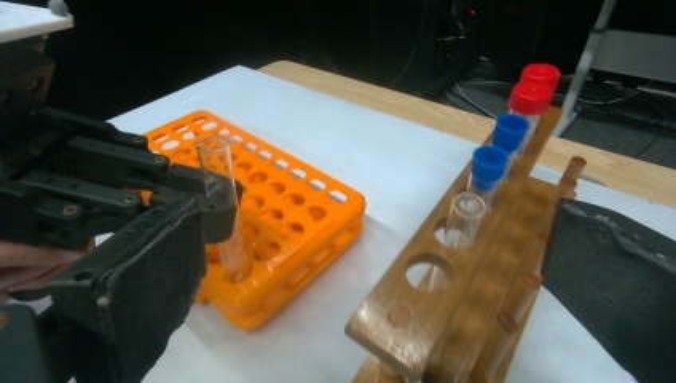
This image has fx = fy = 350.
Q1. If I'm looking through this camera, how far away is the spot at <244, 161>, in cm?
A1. Roughly 30.5 cm.

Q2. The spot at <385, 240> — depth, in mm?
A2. Roughly 289 mm.

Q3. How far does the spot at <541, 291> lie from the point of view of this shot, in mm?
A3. Roughly 242 mm.

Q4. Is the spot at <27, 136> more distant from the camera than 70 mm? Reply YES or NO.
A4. YES.

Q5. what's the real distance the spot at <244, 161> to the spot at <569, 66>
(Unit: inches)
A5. Roughly 81.5 in.

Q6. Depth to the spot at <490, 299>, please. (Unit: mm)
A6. Roughly 225 mm.

